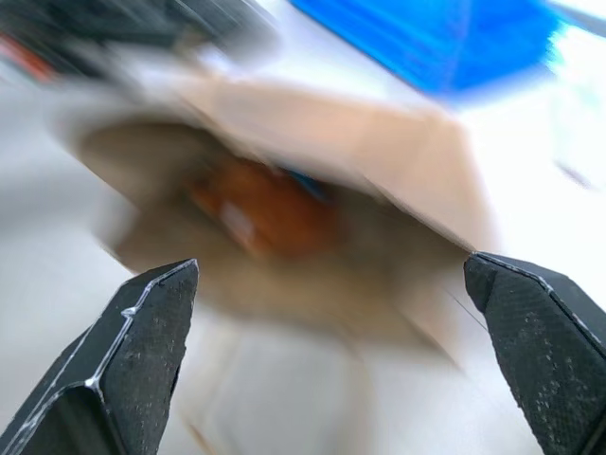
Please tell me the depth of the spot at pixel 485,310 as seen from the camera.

9.4 centimeters

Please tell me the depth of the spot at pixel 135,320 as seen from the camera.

6.6 centimeters

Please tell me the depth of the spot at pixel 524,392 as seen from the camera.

7.7 centimeters

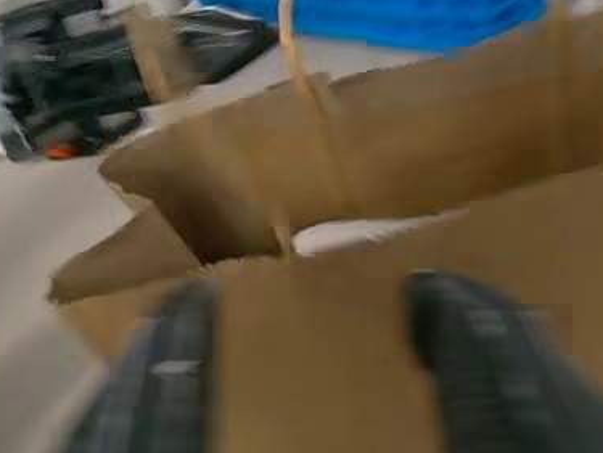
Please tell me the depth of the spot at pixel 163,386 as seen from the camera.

6.8 centimeters

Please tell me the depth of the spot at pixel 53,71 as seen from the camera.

25.5 centimeters

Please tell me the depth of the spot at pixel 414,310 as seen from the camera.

9.9 centimeters

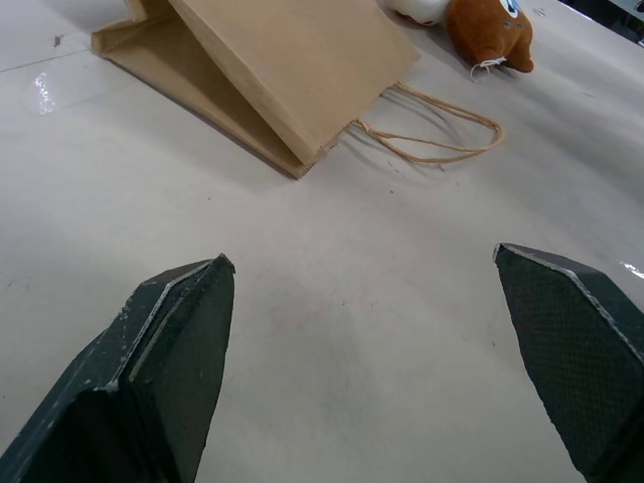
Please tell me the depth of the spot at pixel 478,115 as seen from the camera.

30.6 centimeters

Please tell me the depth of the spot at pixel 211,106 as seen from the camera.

21.2 centimeters

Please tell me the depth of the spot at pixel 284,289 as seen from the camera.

16.1 centimeters

